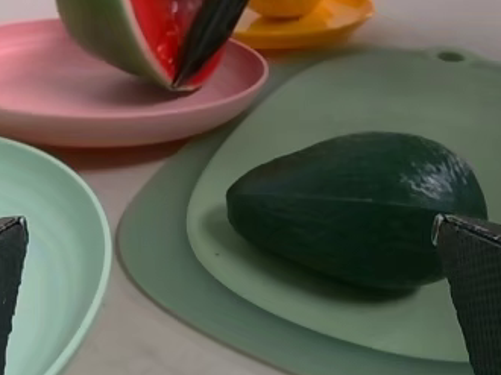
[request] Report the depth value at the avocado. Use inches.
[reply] 7.5 in
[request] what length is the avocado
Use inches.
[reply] 3.4 in
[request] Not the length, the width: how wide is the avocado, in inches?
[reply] 2.0 in
